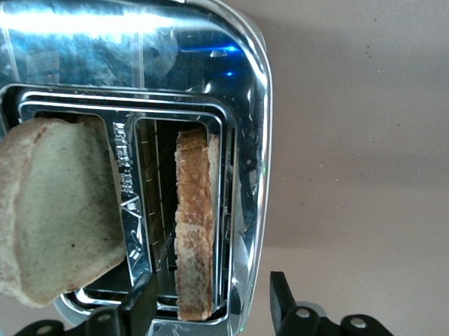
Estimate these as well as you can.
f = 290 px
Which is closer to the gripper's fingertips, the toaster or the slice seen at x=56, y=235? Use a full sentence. Between the toaster and the slice seen at x=56, y=235, my fingertips are closest to the slice.
